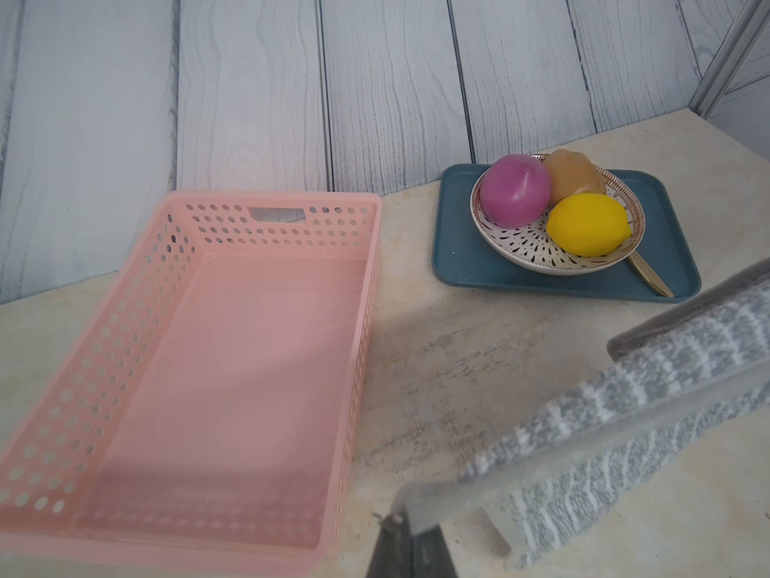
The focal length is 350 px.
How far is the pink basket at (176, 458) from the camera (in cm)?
31.8
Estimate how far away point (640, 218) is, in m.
0.40
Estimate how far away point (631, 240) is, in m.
0.38
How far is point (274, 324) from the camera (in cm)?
38.0
